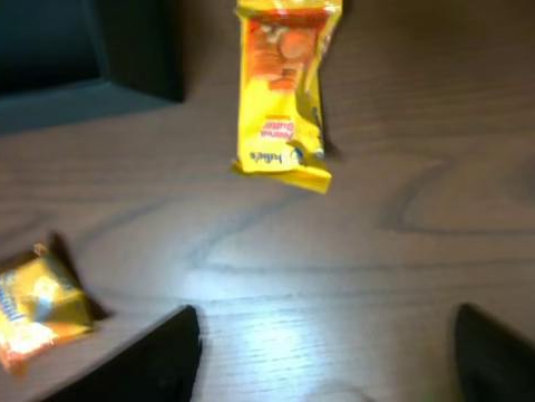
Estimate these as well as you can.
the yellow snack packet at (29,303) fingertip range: 23.9 centimetres
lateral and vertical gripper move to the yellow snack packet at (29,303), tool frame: left 19.2 centimetres / down 8.8 centimetres
